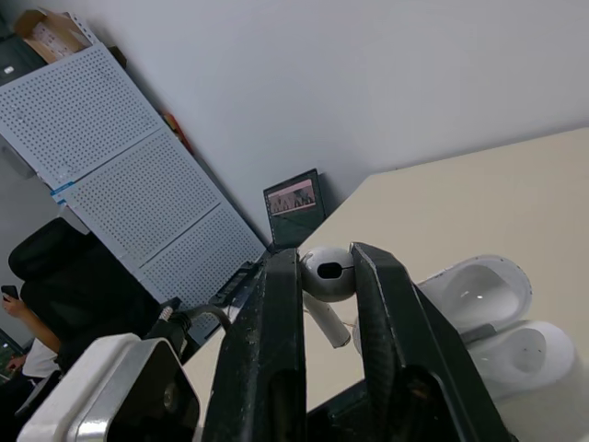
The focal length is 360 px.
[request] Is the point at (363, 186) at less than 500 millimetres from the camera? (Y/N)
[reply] N
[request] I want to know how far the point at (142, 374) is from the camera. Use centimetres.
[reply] About 11.0 centimetres.
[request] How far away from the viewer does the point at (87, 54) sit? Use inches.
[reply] Roughly 43.6 inches from the viewpoint.
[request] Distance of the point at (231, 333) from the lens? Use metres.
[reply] Depth: 0.069 metres.
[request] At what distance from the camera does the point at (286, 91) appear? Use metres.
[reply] Roughly 0.873 metres.
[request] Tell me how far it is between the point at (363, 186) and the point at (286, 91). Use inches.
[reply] Best guess: 11.8 inches.
